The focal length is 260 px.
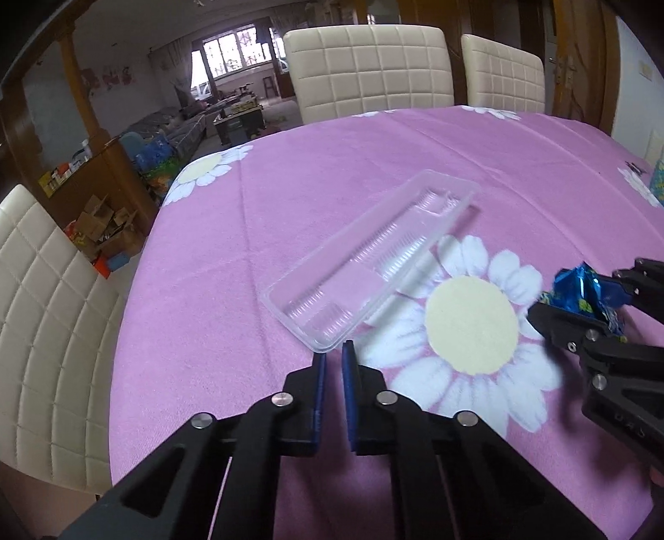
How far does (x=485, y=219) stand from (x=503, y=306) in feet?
0.274

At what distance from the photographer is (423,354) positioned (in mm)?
121

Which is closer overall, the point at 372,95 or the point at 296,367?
the point at 296,367

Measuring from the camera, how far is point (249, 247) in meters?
0.197

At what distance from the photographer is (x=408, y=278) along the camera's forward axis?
15.4 cm

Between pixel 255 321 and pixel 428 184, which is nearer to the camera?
pixel 255 321

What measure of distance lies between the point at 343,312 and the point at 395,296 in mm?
31

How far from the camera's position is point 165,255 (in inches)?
8.44

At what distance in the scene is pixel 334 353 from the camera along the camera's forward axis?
0.131 metres

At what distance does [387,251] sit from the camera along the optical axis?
0.172 m

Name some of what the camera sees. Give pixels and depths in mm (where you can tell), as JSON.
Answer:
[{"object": "cream chairs", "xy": [367, 72], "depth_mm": 447}, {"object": "clear plastic tray", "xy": [376, 267]}, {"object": "big daisy", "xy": [469, 322], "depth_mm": 128}]

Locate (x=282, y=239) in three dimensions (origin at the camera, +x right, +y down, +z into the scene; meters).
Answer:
(-0.038, -0.023, 0.196)

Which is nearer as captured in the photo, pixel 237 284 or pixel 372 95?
pixel 237 284

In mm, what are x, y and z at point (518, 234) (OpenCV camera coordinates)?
(147, -30, 166)

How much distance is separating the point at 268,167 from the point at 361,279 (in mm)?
208

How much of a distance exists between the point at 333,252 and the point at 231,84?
577.6 centimetres

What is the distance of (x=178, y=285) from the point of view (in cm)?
18.3

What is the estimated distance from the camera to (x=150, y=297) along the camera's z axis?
0.589ft
